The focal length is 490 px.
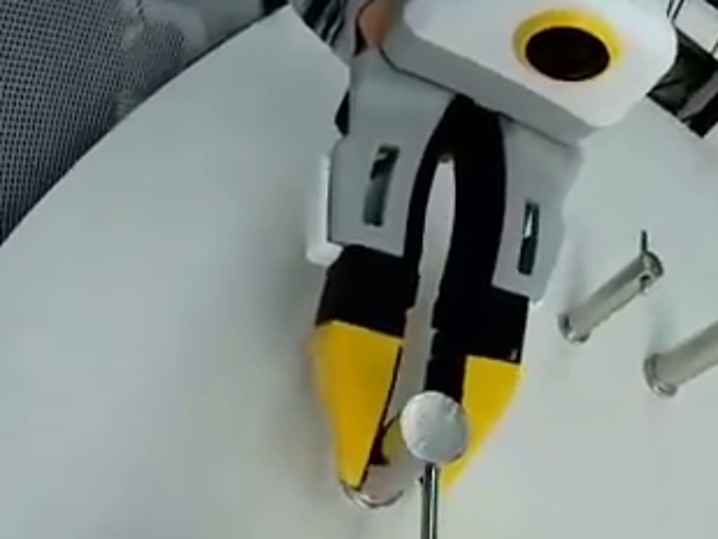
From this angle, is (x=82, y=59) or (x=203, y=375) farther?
(x=82, y=59)

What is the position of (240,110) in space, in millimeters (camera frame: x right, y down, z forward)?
(-67, -91, 263)

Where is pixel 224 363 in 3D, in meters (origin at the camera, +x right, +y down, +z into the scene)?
(-0.052, 0.034, 0.180)

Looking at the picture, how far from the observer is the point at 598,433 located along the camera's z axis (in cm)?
20.2

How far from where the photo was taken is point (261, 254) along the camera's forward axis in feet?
0.69

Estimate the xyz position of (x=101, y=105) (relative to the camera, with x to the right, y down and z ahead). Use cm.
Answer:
(-15.1, -10.3, 25.2)

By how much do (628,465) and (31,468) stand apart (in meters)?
0.26

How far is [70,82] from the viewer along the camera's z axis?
23.0cm

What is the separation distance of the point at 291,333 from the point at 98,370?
0.257ft

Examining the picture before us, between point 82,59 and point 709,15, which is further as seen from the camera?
point 709,15

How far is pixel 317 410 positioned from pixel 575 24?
153 millimetres

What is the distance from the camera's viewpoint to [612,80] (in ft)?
0.38

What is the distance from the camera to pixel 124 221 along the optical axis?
204 mm

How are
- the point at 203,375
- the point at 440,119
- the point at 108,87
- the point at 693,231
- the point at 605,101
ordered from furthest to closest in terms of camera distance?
the point at 693,231 → the point at 108,87 → the point at 203,375 → the point at 440,119 → the point at 605,101

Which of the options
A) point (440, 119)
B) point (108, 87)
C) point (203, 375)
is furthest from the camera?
point (108, 87)

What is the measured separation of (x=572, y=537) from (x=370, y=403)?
121 millimetres

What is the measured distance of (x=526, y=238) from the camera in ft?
0.51

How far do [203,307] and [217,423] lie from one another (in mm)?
48

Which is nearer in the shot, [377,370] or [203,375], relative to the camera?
[377,370]

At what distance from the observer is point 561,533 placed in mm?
170

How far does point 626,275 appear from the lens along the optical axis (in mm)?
193

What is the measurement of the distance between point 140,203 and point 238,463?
127 millimetres

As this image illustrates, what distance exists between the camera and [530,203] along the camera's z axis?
158 mm
